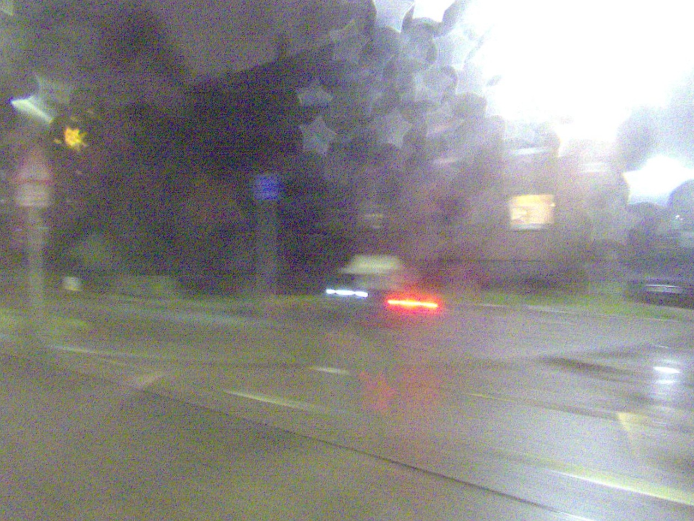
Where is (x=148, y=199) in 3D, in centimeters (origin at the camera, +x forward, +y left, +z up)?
(1496, 567, 169)

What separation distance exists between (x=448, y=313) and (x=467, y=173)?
11.0m

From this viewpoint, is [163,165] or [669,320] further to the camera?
[163,165]

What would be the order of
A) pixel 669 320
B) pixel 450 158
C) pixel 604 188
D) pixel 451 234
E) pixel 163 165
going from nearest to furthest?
1. pixel 669 320
2. pixel 163 165
3. pixel 451 234
4. pixel 604 188
5. pixel 450 158

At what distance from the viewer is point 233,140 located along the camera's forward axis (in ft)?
56.2

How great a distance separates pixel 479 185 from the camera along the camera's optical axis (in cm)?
2231

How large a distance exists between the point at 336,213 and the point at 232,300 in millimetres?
3659

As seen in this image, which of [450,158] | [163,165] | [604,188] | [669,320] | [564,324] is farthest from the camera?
[450,158]

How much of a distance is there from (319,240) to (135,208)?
17.6 ft

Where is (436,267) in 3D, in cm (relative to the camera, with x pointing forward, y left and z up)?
(2345, -369, -27)

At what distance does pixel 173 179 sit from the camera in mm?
14033

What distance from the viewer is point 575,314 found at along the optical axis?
13271 millimetres

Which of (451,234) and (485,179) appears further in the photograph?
(485,179)

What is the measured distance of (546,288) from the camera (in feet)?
50.5

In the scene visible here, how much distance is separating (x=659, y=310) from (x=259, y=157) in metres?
10.4

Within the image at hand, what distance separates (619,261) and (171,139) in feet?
51.3

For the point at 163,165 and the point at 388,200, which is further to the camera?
the point at 388,200

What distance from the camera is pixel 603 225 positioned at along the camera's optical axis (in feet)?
63.3

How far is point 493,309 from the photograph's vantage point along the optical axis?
13.9 meters

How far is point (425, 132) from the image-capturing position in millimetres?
23507

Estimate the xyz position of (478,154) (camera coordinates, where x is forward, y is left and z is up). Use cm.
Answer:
(2229, -514, 407)

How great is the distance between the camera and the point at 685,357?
8.28 m

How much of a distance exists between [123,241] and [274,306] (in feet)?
25.6
